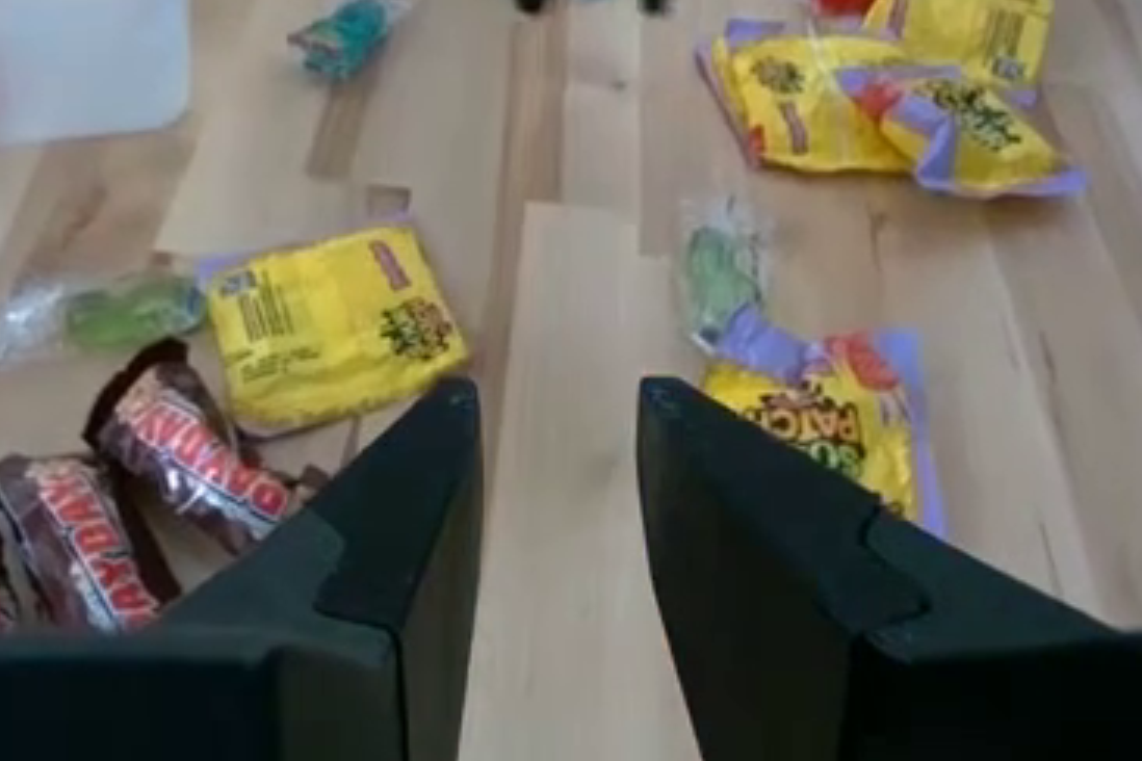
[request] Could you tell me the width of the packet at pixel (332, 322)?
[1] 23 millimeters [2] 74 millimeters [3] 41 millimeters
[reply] [2]
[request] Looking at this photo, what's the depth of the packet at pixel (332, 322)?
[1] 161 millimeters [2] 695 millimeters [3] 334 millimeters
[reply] [3]
